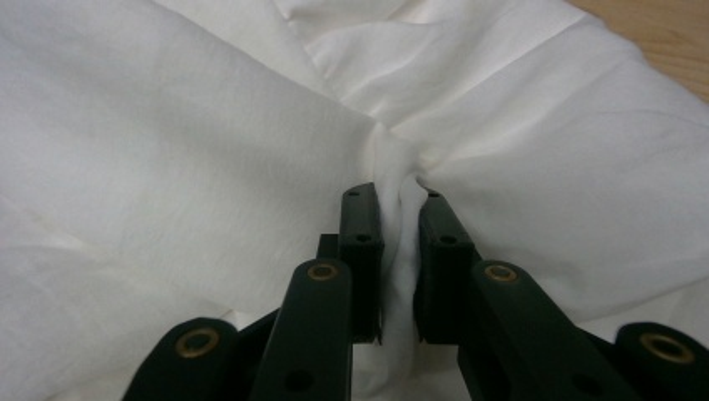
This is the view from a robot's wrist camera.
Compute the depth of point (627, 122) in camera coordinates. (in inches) ~4.5 in.
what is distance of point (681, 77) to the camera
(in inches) ~5.5 in.
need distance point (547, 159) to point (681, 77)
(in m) ~0.077 m.
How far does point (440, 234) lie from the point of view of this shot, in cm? ~7.9 cm.
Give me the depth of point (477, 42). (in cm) ~15.5 cm.
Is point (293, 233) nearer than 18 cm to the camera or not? Yes.
